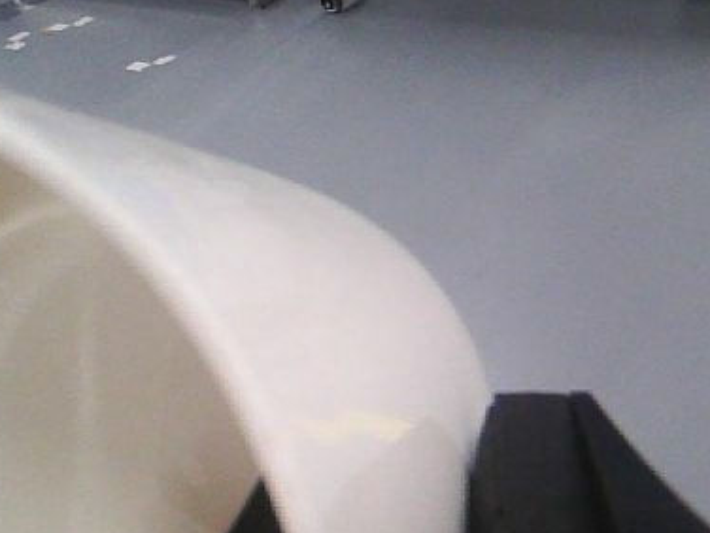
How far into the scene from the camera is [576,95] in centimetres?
212.7

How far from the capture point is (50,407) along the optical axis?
0.17 meters

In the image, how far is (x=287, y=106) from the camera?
2.38m

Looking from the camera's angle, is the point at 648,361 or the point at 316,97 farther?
the point at 316,97

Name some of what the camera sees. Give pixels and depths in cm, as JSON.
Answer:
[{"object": "white bin", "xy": [121, 352], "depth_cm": 16.7}]

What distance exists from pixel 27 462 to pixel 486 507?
10.5cm

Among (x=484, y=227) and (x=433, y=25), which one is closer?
(x=484, y=227)

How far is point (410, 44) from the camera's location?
2.51 metres

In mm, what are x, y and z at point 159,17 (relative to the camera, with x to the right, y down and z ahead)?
(-628, -803, 3031)

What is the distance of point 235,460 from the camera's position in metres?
0.16

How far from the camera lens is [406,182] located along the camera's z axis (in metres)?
2.00

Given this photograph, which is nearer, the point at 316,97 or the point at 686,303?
the point at 686,303

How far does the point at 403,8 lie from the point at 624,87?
33.16 inches

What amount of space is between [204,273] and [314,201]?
0.205 feet

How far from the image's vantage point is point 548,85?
218.4 centimetres

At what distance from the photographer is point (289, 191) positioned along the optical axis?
0.14 m

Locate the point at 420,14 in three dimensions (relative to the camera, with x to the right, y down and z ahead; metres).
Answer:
(0.186, -0.732, 2.656)

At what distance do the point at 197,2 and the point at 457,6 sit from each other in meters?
0.93
